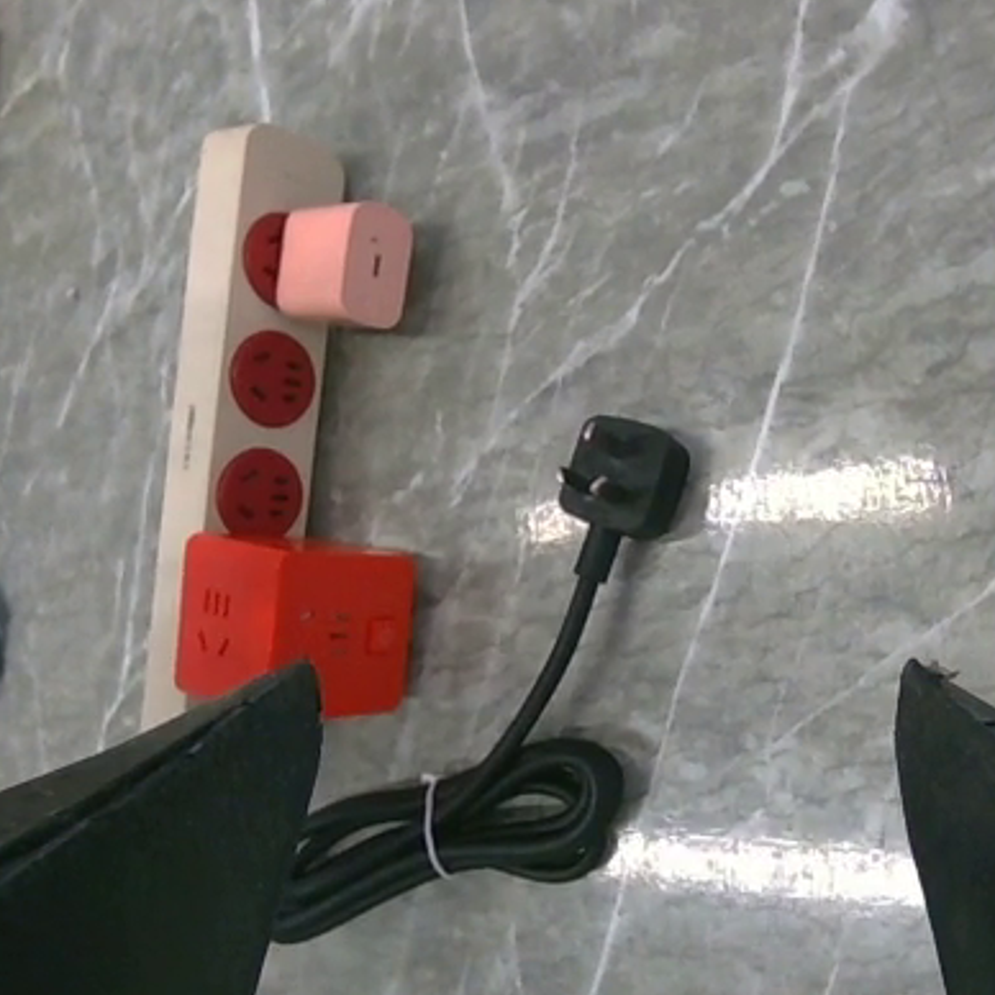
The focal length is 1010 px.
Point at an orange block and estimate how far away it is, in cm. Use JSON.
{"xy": [267, 603], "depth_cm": 33.2}
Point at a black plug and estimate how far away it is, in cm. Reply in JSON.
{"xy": [627, 470], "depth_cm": 31.6}
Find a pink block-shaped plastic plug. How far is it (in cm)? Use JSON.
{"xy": [347, 252], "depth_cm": 35.2}
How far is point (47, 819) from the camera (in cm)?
8.9
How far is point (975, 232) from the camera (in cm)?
28.5
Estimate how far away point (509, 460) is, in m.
0.36
